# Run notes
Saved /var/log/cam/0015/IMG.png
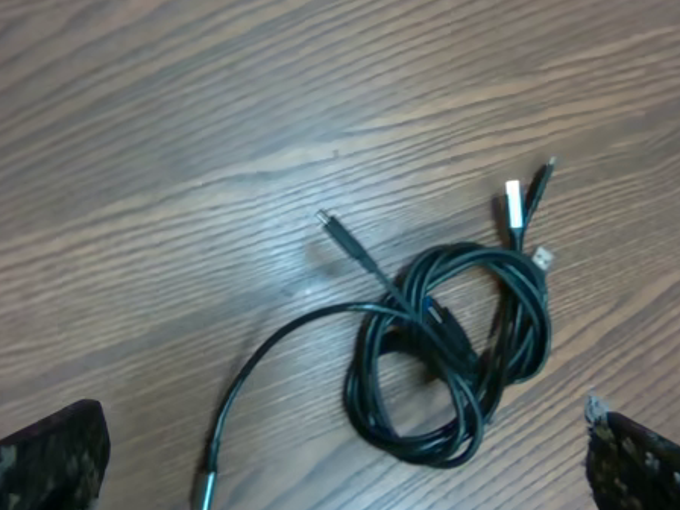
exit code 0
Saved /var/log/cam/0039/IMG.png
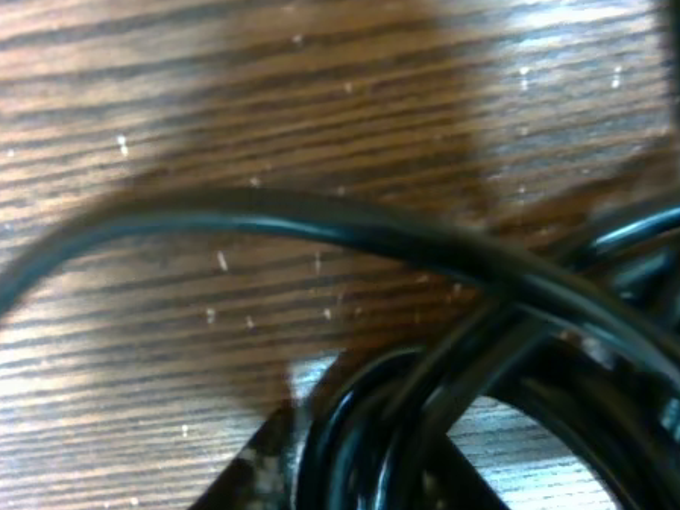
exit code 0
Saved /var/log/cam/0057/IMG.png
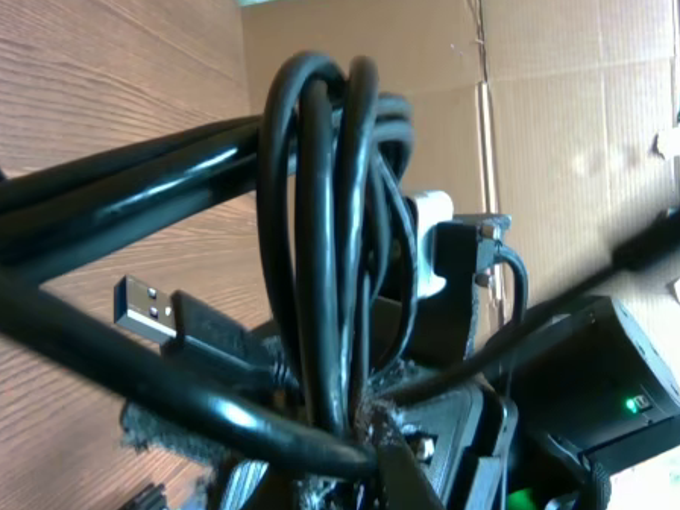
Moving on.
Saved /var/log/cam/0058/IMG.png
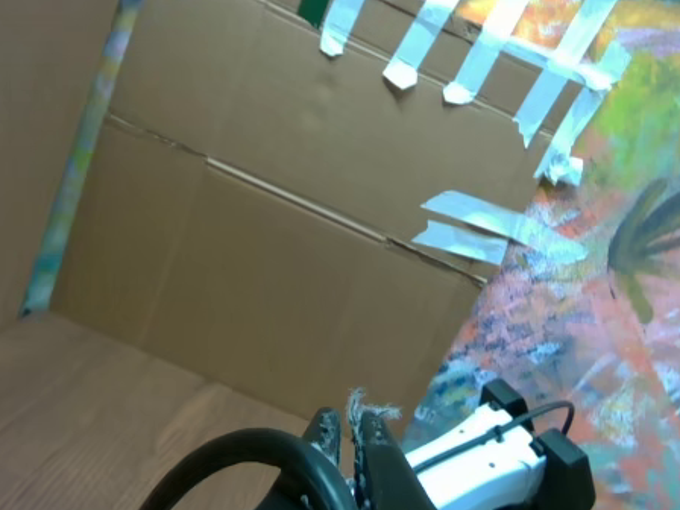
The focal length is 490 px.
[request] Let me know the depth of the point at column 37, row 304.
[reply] 104.7cm
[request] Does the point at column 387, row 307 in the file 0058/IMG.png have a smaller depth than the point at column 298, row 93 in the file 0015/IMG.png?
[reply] nope
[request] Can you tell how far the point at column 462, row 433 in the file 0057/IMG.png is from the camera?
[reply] 15.6cm
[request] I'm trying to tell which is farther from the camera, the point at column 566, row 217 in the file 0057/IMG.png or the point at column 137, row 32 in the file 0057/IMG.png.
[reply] the point at column 566, row 217 in the file 0057/IMG.png
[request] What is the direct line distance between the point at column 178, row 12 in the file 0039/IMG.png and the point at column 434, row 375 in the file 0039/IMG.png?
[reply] 6.4cm
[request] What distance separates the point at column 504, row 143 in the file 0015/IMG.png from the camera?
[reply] 31.6cm
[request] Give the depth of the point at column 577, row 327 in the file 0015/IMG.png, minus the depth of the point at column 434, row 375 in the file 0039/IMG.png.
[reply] 23.1cm
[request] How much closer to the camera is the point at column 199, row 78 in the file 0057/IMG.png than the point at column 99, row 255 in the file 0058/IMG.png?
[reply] 24.8cm
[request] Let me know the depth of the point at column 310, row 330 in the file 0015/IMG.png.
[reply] 28.4cm
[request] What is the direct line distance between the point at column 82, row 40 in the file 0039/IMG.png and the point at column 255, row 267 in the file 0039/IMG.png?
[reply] 4.0cm
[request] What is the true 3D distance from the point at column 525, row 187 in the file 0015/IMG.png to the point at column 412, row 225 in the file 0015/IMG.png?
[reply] 8.1cm
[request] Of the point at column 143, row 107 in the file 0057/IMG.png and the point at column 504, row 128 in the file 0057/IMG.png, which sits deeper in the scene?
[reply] the point at column 504, row 128 in the file 0057/IMG.png
